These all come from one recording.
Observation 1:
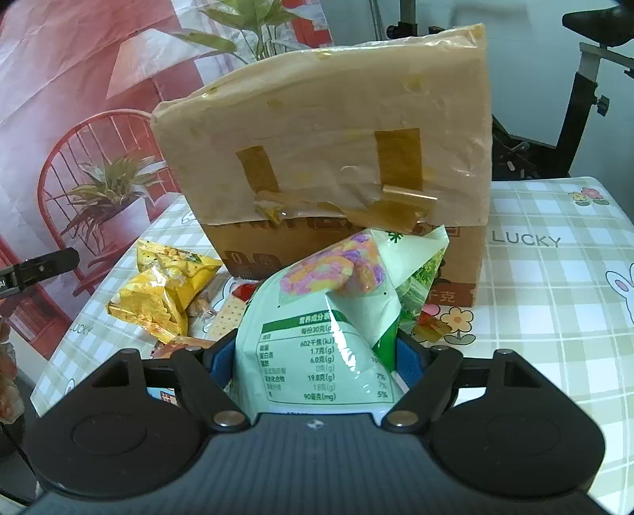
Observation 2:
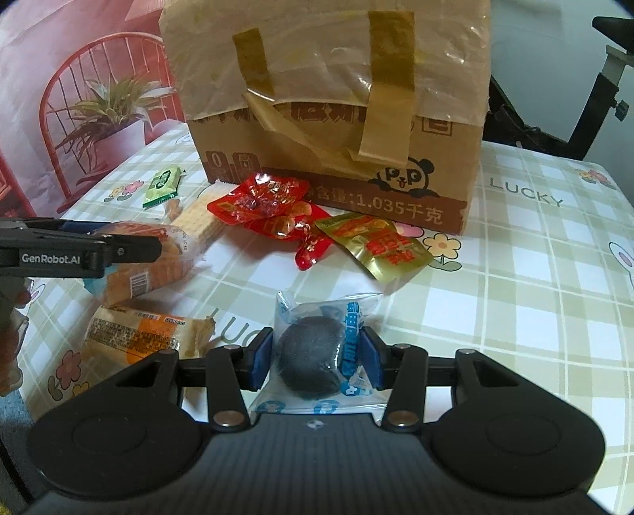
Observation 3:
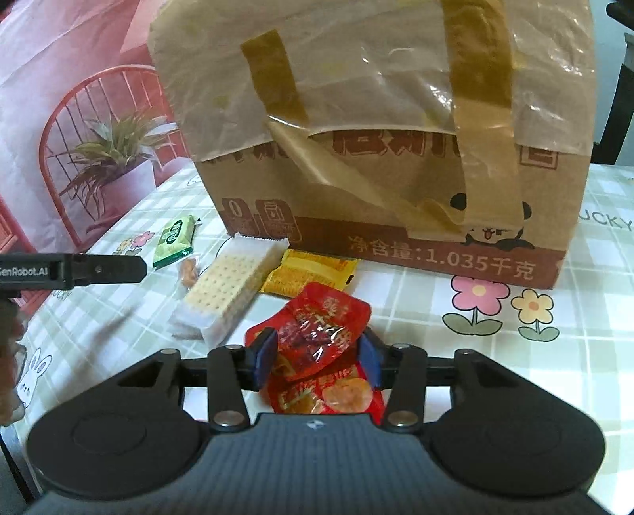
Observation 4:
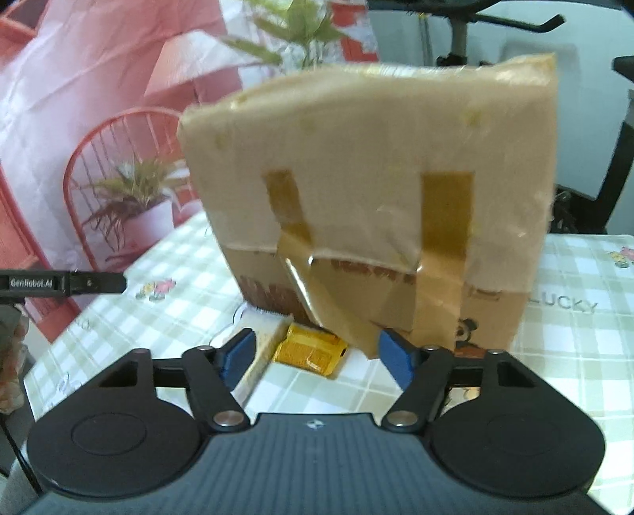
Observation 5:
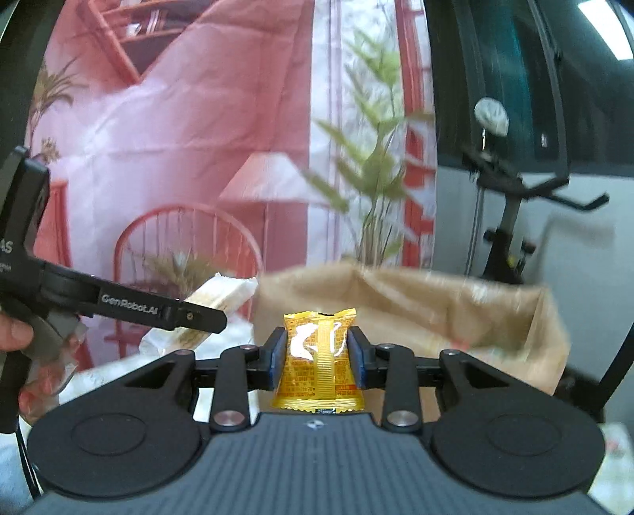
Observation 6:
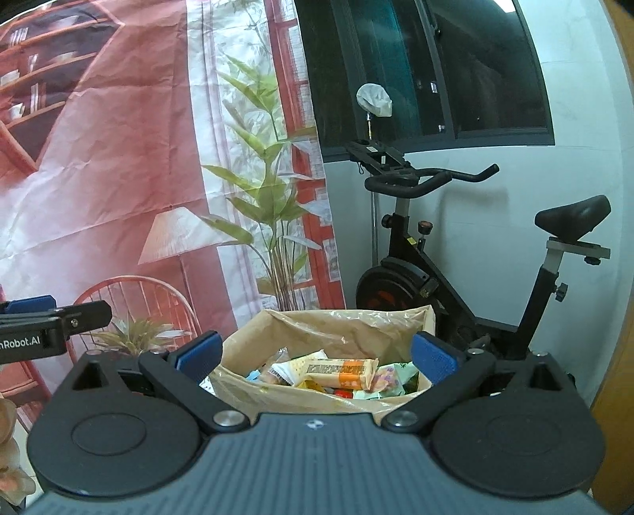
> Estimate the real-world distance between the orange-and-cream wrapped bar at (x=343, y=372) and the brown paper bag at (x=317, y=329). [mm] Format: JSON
{"answer_mm": 121}
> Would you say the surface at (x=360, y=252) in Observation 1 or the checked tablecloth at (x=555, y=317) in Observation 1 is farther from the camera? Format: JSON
{"answer": "checked tablecloth at (x=555, y=317) in Observation 1"}
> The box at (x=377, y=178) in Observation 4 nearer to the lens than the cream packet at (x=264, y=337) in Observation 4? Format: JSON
{"answer": true}
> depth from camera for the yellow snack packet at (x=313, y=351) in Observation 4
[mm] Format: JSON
{"answer_mm": 268}
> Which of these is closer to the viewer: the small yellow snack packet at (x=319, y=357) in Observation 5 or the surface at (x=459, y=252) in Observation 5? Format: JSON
{"answer": "small yellow snack packet at (x=319, y=357) in Observation 5"}
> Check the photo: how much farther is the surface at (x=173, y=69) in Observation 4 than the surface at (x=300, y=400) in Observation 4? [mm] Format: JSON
{"answer_mm": 287}
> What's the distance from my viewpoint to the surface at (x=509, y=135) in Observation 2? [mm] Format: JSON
{"answer_mm": 539}
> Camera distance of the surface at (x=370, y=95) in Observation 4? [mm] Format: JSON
{"answer_mm": 130}
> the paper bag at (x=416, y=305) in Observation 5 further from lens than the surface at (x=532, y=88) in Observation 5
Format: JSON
{"answer": false}
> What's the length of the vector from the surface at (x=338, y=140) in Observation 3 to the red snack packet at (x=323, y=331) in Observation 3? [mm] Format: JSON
{"answer_mm": 105}
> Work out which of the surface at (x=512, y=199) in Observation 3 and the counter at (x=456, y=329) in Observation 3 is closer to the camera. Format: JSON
{"answer": "surface at (x=512, y=199) in Observation 3"}
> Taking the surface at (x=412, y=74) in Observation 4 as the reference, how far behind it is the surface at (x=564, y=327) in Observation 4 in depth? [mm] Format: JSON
{"answer_mm": 97}
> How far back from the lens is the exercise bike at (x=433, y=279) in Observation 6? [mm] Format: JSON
{"answer_mm": 1088}
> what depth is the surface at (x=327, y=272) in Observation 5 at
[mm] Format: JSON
{"answer_mm": 413}
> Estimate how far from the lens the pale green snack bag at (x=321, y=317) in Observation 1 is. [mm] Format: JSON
{"answer_mm": 100}
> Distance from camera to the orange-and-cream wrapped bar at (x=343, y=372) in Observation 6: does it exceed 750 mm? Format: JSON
{"answer": false}
